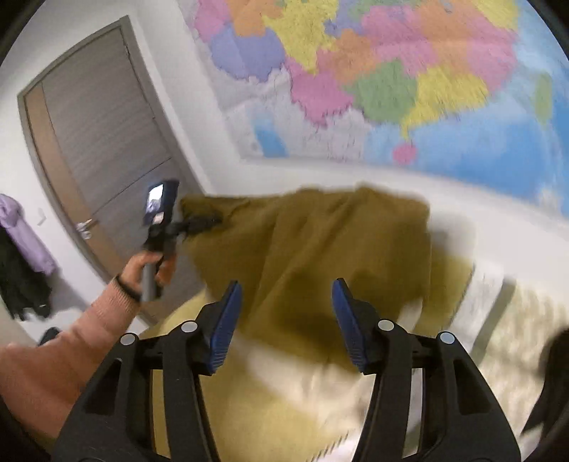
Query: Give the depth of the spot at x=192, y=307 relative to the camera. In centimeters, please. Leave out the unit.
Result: 41.3
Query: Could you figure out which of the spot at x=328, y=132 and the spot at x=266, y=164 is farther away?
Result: spot at x=266, y=164
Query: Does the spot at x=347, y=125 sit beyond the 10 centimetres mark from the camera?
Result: Yes.
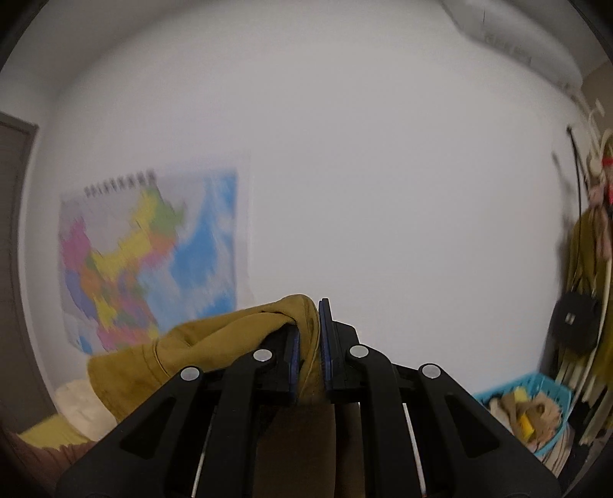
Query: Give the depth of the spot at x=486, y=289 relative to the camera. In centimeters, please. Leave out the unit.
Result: 48.4
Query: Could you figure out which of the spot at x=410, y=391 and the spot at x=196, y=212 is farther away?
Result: spot at x=196, y=212
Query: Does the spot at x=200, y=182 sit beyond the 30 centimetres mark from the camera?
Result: Yes.
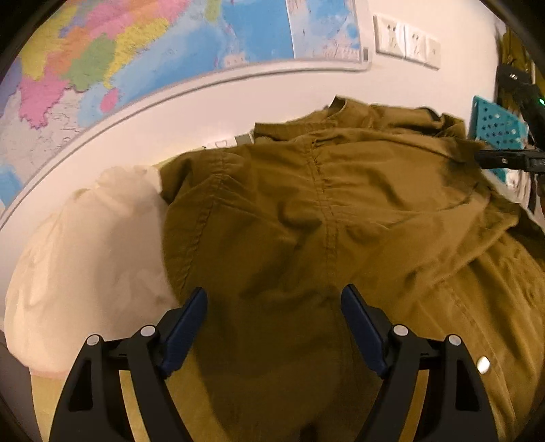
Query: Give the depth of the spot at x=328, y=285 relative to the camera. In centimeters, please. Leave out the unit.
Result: 13.5
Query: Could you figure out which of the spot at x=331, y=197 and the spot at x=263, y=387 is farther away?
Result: spot at x=331, y=197
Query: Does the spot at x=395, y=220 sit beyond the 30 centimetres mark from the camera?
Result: No.
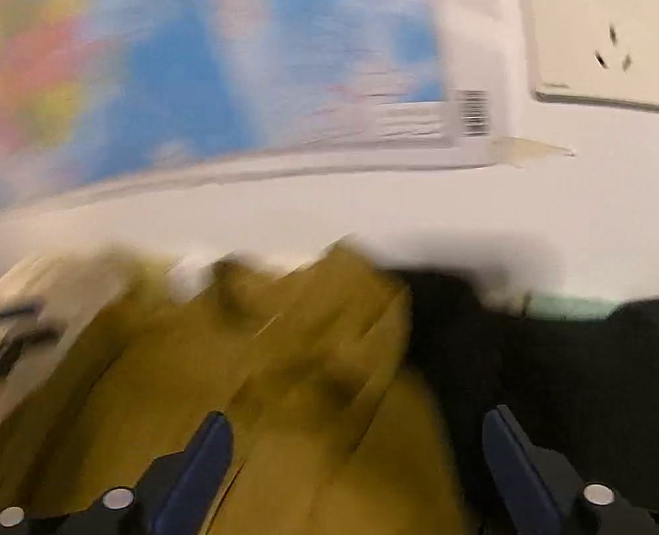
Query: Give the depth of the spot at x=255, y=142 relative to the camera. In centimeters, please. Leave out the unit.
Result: 34.1
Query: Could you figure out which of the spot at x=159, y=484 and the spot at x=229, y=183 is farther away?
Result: spot at x=229, y=183
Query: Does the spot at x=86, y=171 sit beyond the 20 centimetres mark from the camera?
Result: Yes.
